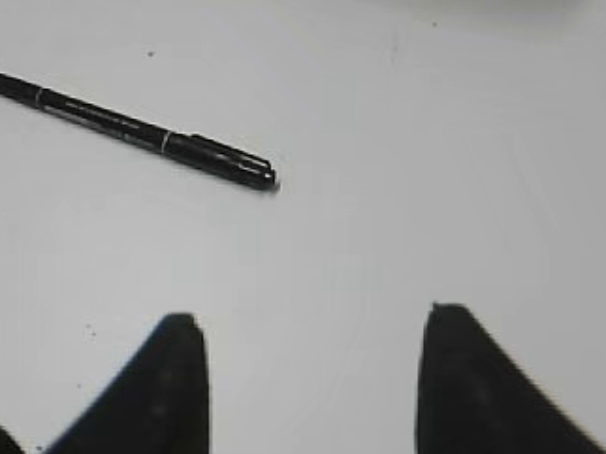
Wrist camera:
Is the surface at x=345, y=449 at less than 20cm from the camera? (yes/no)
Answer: No.
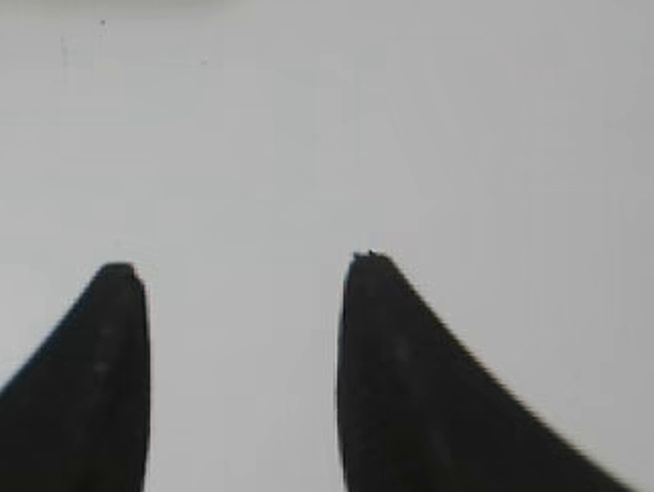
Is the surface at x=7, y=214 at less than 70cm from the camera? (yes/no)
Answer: Yes.
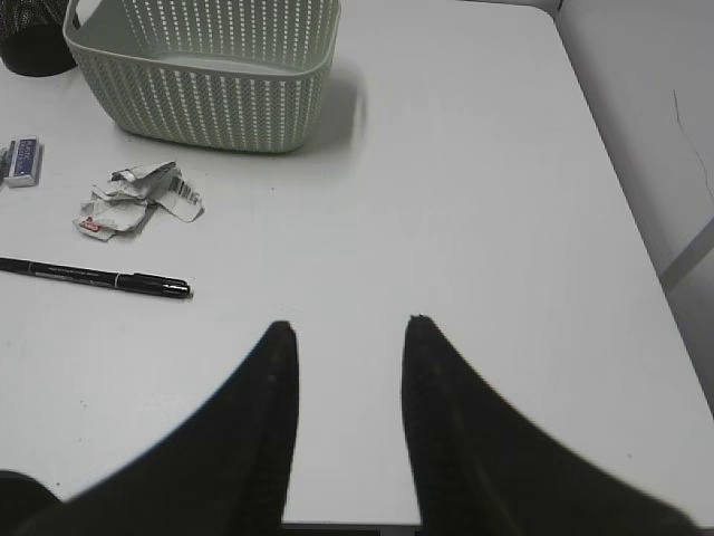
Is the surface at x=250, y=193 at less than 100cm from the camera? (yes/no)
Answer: Yes.
